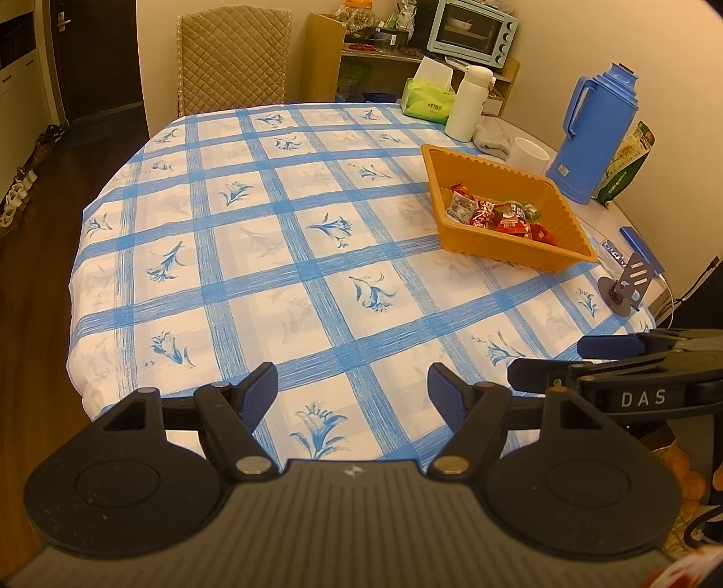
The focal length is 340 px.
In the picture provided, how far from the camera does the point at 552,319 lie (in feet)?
1.345

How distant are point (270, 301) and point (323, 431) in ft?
0.499

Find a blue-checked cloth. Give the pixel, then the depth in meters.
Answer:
(280, 253), 0.405 meters

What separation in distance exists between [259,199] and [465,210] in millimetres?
308

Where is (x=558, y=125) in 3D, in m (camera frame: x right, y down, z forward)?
(0.901, -0.703, 1.155)

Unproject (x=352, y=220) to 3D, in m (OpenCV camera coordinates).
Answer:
(-0.001, -0.091, 0.463)

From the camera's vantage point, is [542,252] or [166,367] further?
[542,252]

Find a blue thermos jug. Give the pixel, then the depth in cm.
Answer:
(596, 135), 54.6 cm

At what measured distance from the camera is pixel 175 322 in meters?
0.323

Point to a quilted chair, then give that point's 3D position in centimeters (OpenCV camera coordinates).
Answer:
(232, 59), at (-45.0, -85.1, 99.7)

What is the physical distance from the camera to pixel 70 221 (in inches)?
52.06

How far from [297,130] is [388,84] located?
118.5cm

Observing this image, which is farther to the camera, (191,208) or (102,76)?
(102,76)

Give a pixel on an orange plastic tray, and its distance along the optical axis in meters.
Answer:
(478,251), 0.446 meters

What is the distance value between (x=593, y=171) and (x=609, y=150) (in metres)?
0.068

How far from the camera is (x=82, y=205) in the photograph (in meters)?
1.407

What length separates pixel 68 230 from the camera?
1281mm

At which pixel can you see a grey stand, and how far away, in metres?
(625, 289), 0.423 metres

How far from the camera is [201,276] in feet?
1.197

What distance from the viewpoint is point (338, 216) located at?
1.522 ft

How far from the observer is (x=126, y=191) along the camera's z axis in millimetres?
436

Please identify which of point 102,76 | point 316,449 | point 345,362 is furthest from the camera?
point 102,76
